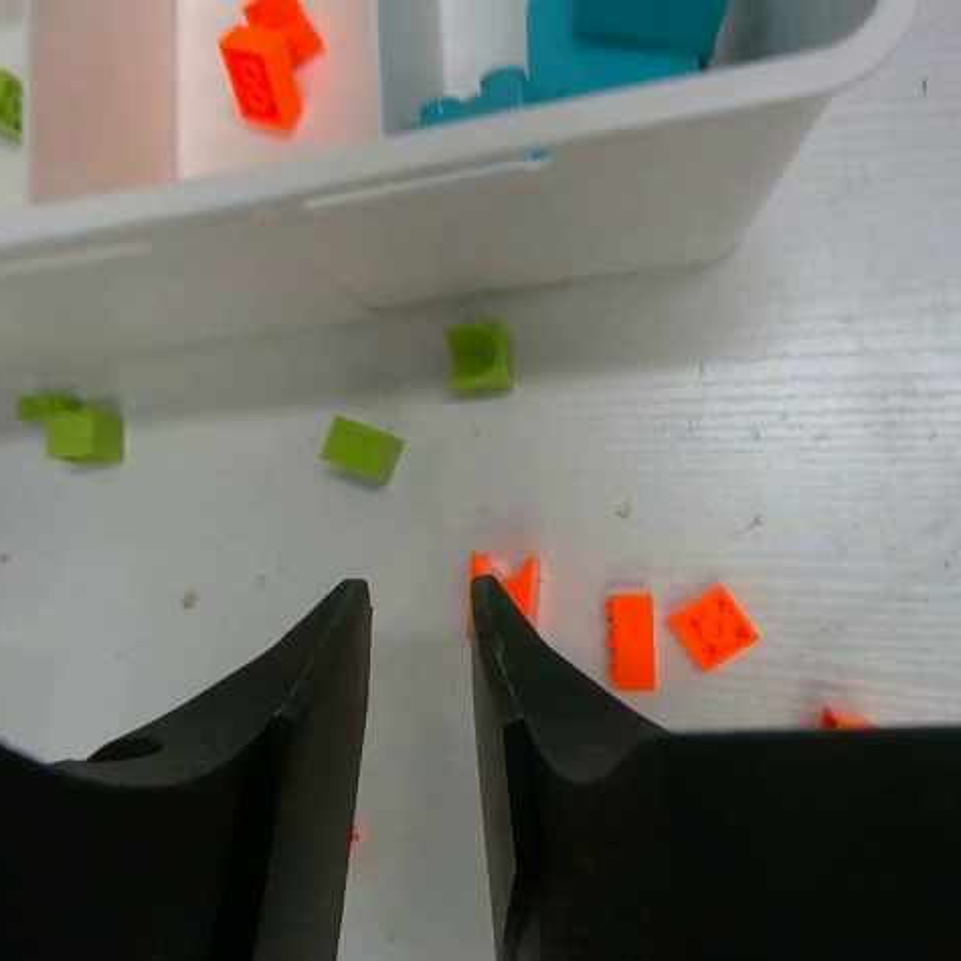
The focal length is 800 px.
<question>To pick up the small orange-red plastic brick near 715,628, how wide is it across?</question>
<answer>About 16mm.</answer>
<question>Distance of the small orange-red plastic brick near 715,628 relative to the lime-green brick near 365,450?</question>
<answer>About 100mm.</answer>
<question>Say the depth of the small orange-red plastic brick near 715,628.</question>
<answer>About 197mm.</answer>
